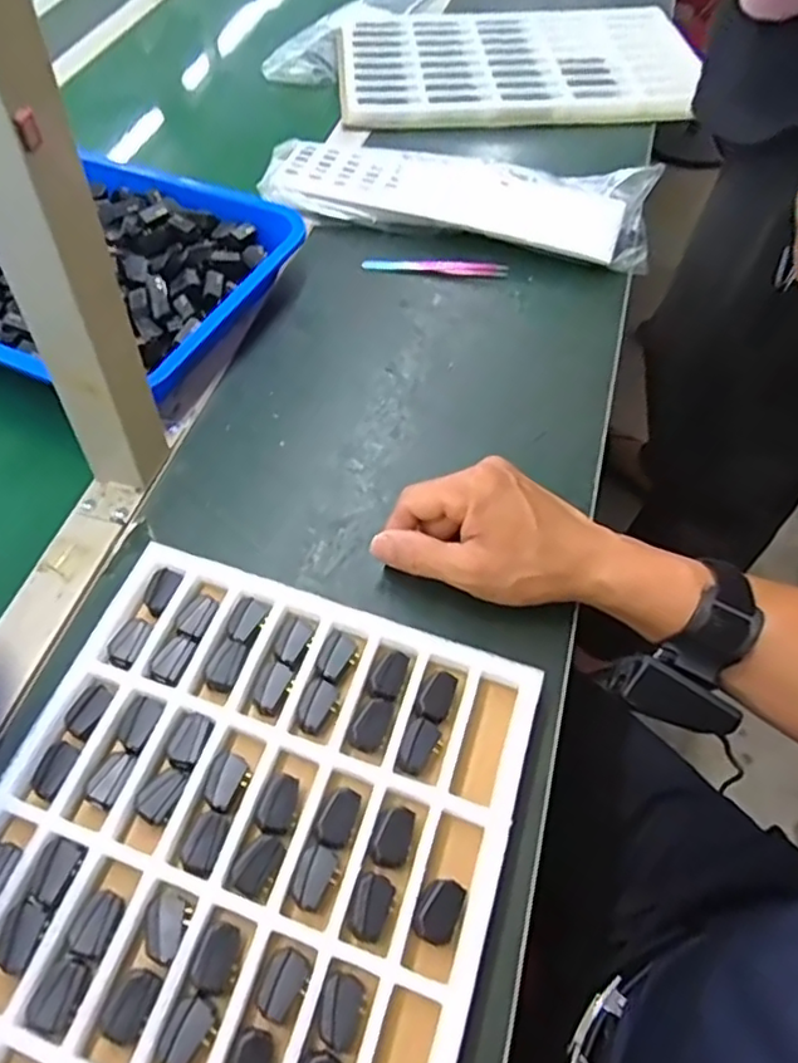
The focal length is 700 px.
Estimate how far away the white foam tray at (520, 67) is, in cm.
82.8
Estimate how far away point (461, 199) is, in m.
0.647
